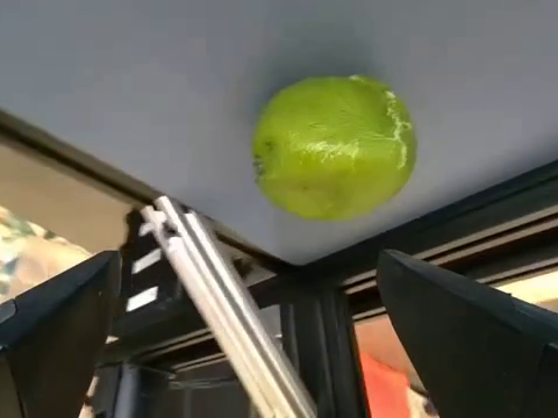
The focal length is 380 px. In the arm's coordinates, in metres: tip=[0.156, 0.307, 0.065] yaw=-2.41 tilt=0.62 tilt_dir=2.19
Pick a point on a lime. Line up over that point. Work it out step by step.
Lime: pixel (335, 144)
Going straight down, the gripper lands at: (263, 158)
Gap right in the image ≈ 0.021 m
Gap up in the image ≈ 0.012 m
Image right, in the arm's axes = (cos(yaw), sin(yaw)) = (cos(-2.41), sin(-2.41)) = (-0.744, -0.668)
Image up, in the arm's axes = (-sin(yaw), cos(yaw)) = (0.668, -0.744)
Move = gap right · image right + gap up · image up = 0.021 · (-0.744, -0.668) + 0.012 · (0.668, -0.744) = (-0.008, -0.023) m
Goal = tip + move = (0.156, 0.307) + (-0.008, -0.023) = (0.148, 0.284) m
Distance to move = √((-0.008)² + (-0.023)²) = 0.024 m
Already lined up (within 0.02 m)? 0.024 ≥ 0.02, so no
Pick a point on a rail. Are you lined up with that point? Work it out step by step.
Rail: pixel (202, 292)
Going straight down, the gripper lands at: (263, 158)
Gap right in the image ≈ -0.025 m
Gap up in the image ≈ -0.092 m
Image right, in the arm's axes = (cos(yaw), sin(yaw)) = (cos(-2.41), sin(-2.41)) = (-0.744, -0.668)
Image up, in the arm's axes = (-sin(yaw), cos(yaw)) = (0.668, -0.744)
Move = gap right · image right + gap up · image up = -0.025 · (-0.744, -0.668) + (-0.092) · (0.668, -0.744) = (-0.043, 0.085) m
Goal = tip + move = (0.156, 0.307) + (-0.043, 0.085) = (0.113, 0.392) m
Distance to move = √((-0.043)² + 0.085²) = 0.095 m
Lined up (within 0.02 m)? 0.095 ≥ 0.02, so no
